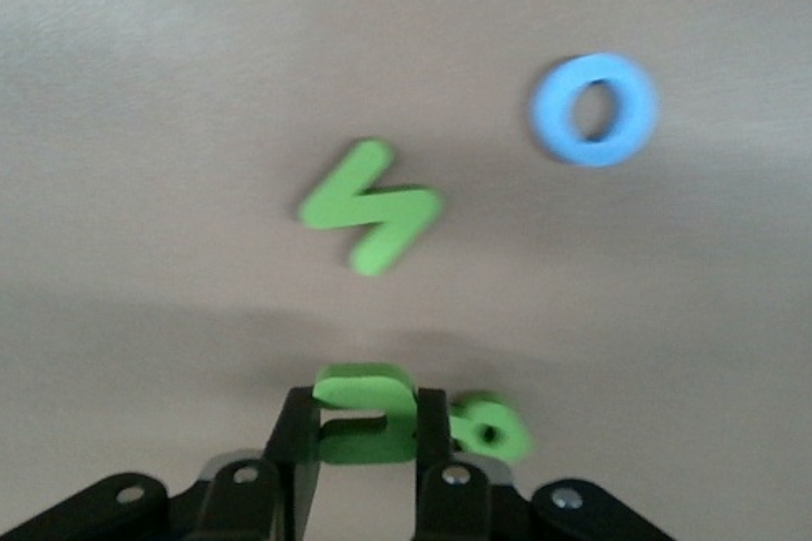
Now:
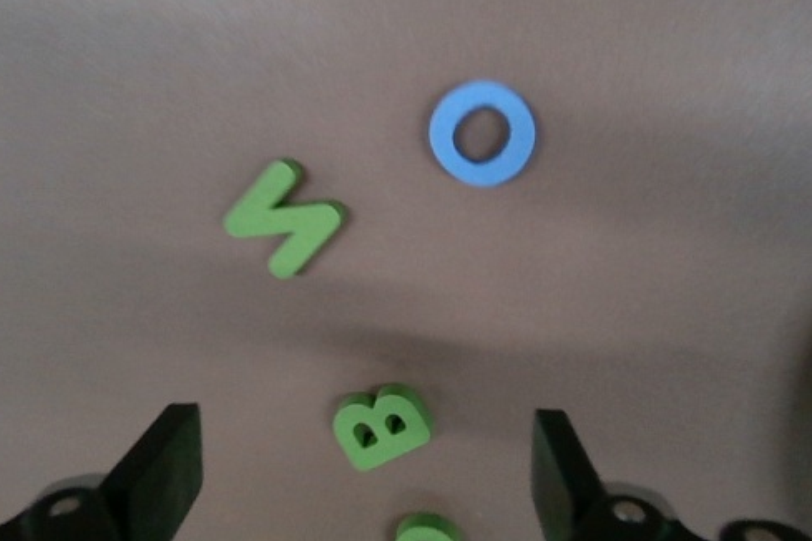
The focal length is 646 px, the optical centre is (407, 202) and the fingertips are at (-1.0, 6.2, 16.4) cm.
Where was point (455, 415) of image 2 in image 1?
[548, 421]
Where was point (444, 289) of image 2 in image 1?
[544, 282]
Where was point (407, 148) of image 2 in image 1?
[511, 127]
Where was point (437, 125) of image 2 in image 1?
[546, 101]
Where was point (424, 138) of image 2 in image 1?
[531, 115]
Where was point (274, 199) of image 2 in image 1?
[361, 185]
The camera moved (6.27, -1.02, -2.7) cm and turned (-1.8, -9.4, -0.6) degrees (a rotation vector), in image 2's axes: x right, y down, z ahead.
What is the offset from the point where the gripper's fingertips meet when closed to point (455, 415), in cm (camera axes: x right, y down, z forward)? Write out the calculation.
Match in image 1: (548, 421)
Lens distortion: small
With the camera's turn undone = (548, 421) rotated by (1.8, 9.4, 0.6) degrees = (660, 411)
Shift in x = 660 − 455 = 205 px
Pixels from centre = 660 − 407 = 253 px
Depth = (focal length × move right − pixels from centre × move ahead) / shift = (646 × 6.27 − 253 × (-2.7)) / 205 = (4050.42 − (-683.1)) / 205 = 4733.52 / 205 = 23.1 cm
Right of the camera = (x − centre x) × depth / focal length = (455 − 407) × 23.1 / 646 = 1.7 cm
Down from the camera = (y − centre y) × depth / focal length = (415 − 202) × 23.1 / 646 = 7.6 cm
Offset = (right, down, depth) − fingertips = (1.7, 7.6, 23.1) − (-1.0, 6.2, 16.4) = (2.7, 1.4, 6.7) cm
Between the fingers? no
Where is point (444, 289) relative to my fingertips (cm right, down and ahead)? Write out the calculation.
Match in image 1: (544, 282)
Lens distortion: small
With the camera's turn undone = (544, 282) rotated by (1.8, 9.4, 0.6) degrees = (658, 267)
Shift in x = 658 − 444 = 214 px
Pixels from centre = 658 − 407 = 251 px
Depth = (focal length × move right − pixels from centre × move ahead) / shift = (646 × 6.27 − 251 × (-2.7)) / 214 = (4050.42 − (-677.7)) / 214 = 4728.12 / 214 = 22.1 cm
Right of the camera = (x − centre x) × depth / focal length = (444 − 407) × 22.1 / 646 = 1.3 cm
Down from the camera = (y − centre y) × depth / focal length = (289 − 202) × 22.1 / 646 = 3.0 cm
Offset = (right, down, depth) − fingertips = (1.3, 3.0, 22.1) − (-1.0, 6.2, 16.4) = (2.3, -3.2, 5.7) cm
Between the fingers? no
